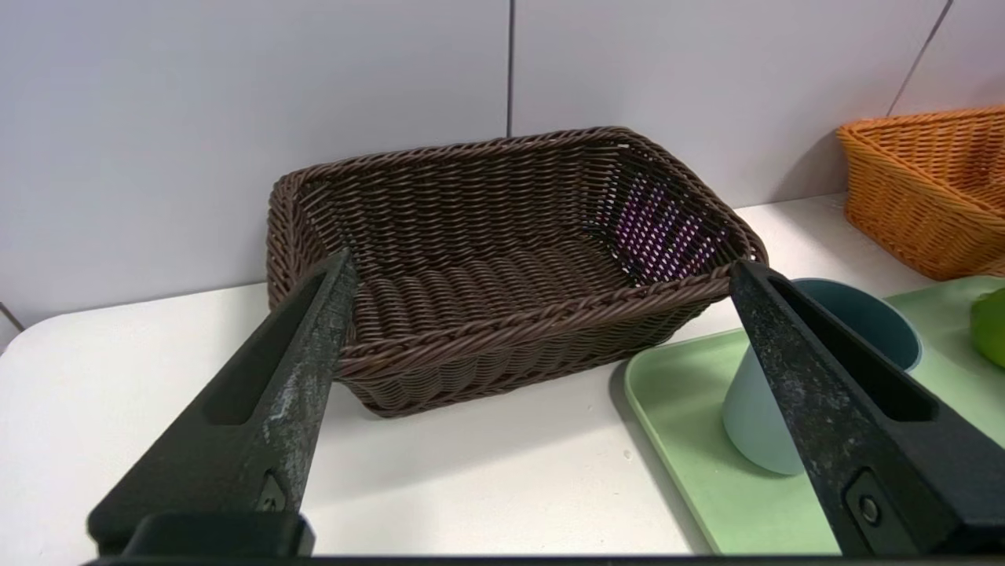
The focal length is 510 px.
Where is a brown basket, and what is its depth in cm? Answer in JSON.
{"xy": [546, 246], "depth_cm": 45.9}
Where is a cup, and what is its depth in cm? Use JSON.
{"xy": [751, 415], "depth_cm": 29.1}
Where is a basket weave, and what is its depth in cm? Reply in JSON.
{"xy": [919, 217], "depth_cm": 43.3}
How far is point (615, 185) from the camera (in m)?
0.440
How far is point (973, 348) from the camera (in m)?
0.386
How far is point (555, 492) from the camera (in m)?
0.298
